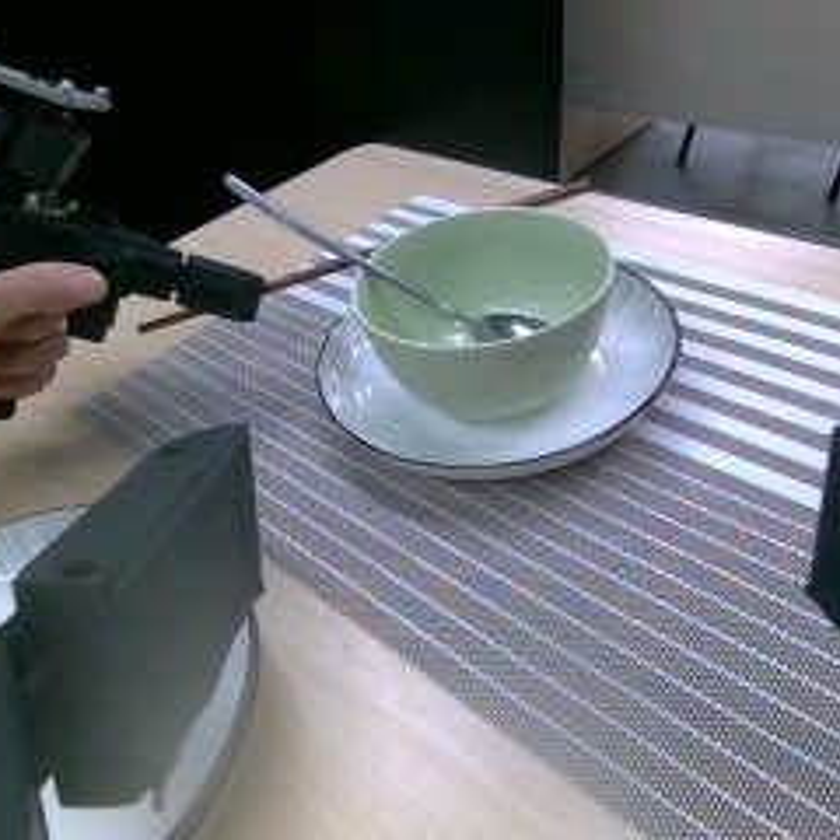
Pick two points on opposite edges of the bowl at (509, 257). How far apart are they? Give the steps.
Physical size ≈ 11.8 cm
Opposite edges: (386, 363), (611, 250)
Size in pixels = √((611 − 386)² + (363 − 250)²) = 252 px
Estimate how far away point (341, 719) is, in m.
0.27
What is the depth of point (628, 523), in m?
0.32
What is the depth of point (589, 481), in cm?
34.2
